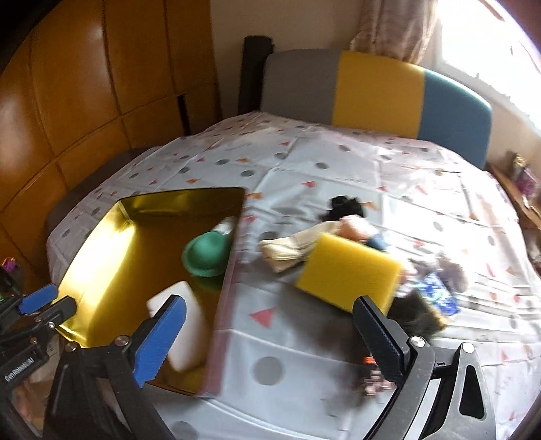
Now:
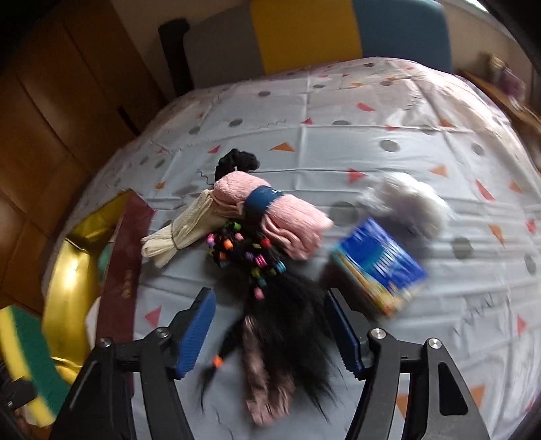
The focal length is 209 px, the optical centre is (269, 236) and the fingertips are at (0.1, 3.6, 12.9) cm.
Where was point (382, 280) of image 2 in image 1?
[440, 309]
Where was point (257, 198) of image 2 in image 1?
[375, 242]
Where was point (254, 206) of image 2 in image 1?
[373, 247]
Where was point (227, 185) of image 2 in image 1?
[355, 225]
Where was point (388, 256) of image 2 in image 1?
[443, 297]
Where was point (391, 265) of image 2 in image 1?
[445, 302]
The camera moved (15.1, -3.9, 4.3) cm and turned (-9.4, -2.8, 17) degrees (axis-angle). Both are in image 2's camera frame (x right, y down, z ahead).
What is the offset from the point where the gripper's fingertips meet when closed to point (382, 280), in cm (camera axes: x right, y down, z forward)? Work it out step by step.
Match in image 1: (440, 309)
Lens distortion: too large to triangulate
Estimated depth ≈ 13.5 cm
Right of the camera ≈ 8.4 cm
Down from the camera ≈ 3.2 cm
Offset = (right, down, depth) − fingertips = (8.4, 3.2, 13.5) − (0.1, 3.6, 12.9) = (8.3, -0.4, 0.6) cm
Would the fingertips close on that exact spot? no
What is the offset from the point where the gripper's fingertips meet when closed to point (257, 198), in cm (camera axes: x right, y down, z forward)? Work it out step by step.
Match in image 1: (375, 242)
Lens distortion: too large to triangulate
Estimated depth ≈ 18.8 cm
Right of the camera = (x − centre x) × depth / focal length = (257 − 269) × 18.8 / 209 = -1.1 cm
Down from the camera = (y − centre y) × depth / focal length = (198 − 236) × 18.8 / 209 = -3.4 cm
Offset = (right, down, depth) − fingertips = (-1.1, -3.4, 18.8) − (0.1, 3.6, 12.9) = (-1.2, -7.0, 5.9) cm
Would the fingertips close on that exact spot? no
